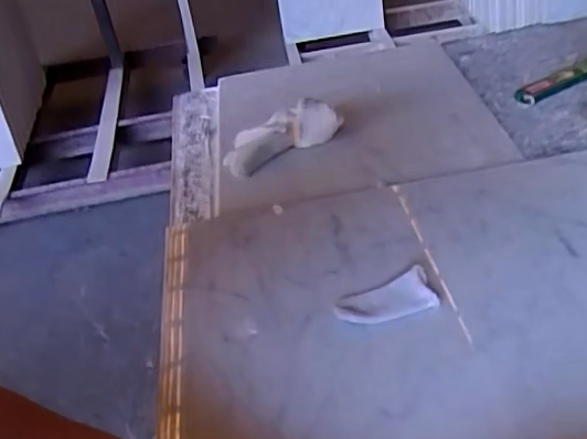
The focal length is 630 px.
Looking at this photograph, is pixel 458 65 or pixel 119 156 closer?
pixel 458 65

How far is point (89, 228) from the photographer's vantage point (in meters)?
2.015

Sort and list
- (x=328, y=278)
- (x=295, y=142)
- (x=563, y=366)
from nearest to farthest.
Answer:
(x=563, y=366) → (x=328, y=278) → (x=295, y=142)

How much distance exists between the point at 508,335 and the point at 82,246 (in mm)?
1781

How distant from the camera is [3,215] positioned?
198.0 centimetres

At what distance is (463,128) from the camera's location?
0.676 metres

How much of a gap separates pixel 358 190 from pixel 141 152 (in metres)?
1.915

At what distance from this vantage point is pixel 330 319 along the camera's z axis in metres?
0.455

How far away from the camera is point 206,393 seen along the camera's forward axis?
0.422 metres

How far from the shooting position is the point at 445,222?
52.5 cm

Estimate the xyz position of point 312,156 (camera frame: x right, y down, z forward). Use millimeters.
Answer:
(20, -67, 667)

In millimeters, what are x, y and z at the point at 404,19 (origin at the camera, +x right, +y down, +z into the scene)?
(485, -875, 2768)

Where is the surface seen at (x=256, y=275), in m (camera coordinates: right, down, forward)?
(-0.029, 0.044, 0.500)

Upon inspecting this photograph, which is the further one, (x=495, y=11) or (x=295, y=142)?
(x=495, y=11)

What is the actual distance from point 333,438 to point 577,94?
52.2 centimetres

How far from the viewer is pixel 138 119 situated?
7.745 feet

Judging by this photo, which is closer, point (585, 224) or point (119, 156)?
point (585, 224)

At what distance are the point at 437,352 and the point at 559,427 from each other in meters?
0.086

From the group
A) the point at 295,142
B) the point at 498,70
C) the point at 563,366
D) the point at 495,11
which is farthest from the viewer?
the point at 495,11

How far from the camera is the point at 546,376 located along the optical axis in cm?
39.2

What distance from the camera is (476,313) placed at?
17.26 inches

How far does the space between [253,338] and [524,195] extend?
27.0cm

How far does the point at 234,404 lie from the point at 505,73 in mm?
568
